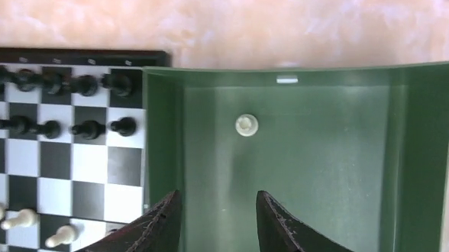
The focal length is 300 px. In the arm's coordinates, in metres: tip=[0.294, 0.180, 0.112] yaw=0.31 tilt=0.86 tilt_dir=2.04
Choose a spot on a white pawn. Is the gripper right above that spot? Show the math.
White pawn: at (66, 234)
Where the gripper would land: (241, 178)
Error right in the image: about -0.145 m
Error up in the image: about -0.049 m
Image right, in the arm's axes = (cos(yaw), sin(yaw)) = (cos(0.31), sin(0.31)) = (0.952, 0.305)
Image up, in the arm's axes = (-sin(yaw), cos(yaw)) = (-0.305, 0.952)
Move = error right * image right + error up * image up = -0.145 * (0.952, 0.305) + (-0.049) * (-0.305, 0.952) = (-0.123, -0.091) m
Target = tip + move = (0.294, 0.180) + (-0.123, -0.091) = (0.171, 0.089) m
Distance to move = sqrt((-0.123)^2 + (-0.091)^2) = 0.153 m
Lined up (within 0.02 m)? 0.153 >= 0.02, so no
